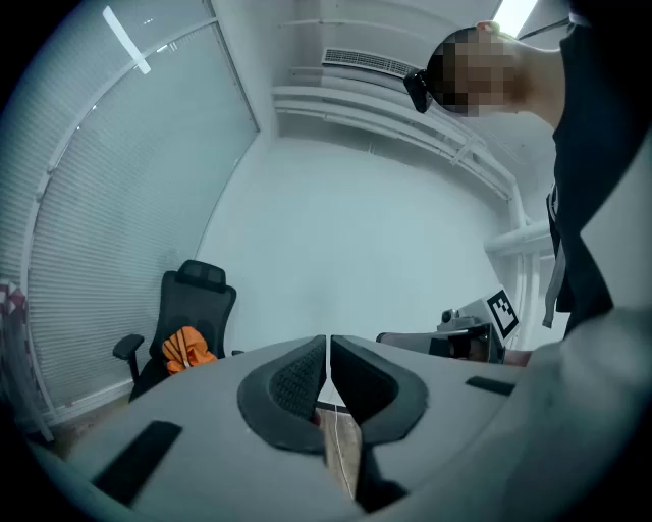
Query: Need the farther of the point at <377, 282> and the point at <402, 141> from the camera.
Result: the point at <402, 141>
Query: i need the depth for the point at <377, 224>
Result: 1.36 m
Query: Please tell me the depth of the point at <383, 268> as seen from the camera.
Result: 1.29 m
